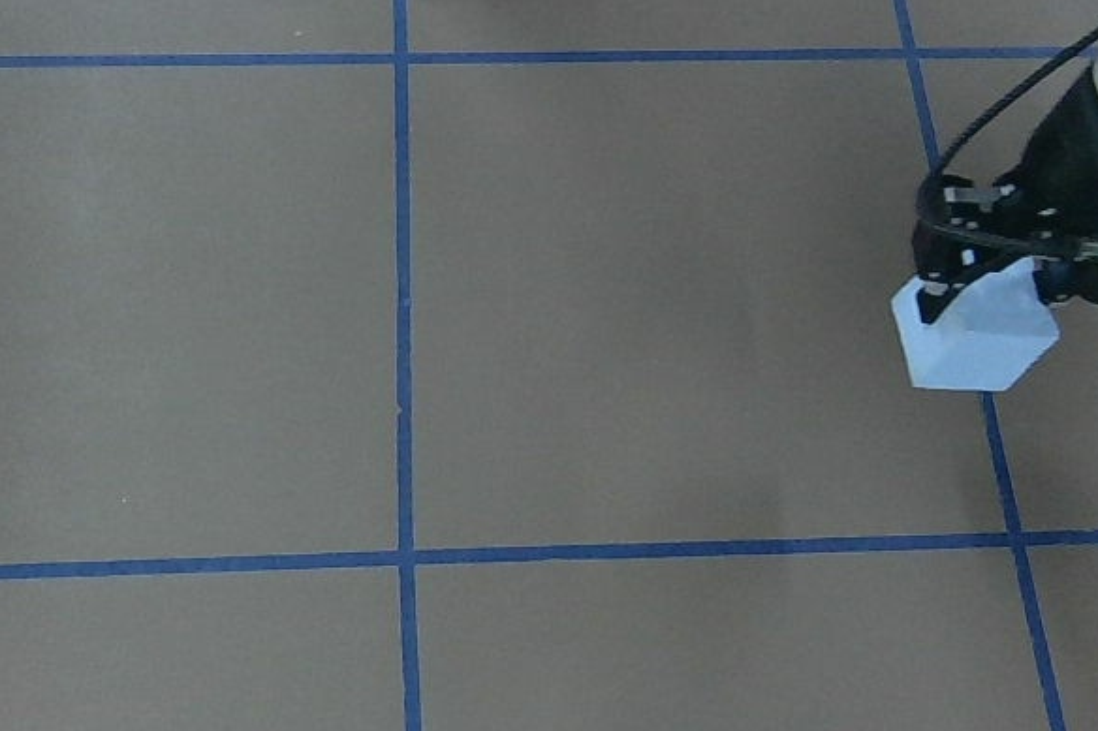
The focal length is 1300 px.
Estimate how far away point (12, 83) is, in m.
0.969
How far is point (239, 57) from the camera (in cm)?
99.2
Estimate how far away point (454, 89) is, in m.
0.984
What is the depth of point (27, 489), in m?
0.843
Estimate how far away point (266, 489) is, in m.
0.847
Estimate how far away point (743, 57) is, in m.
1.011
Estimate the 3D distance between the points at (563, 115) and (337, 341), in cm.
25.0
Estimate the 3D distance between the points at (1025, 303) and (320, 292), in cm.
45.8
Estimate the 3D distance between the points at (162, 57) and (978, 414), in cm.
64.9
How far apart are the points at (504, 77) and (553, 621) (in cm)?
42.5
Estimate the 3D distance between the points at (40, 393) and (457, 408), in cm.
27.9
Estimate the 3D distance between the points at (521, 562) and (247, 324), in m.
0.251
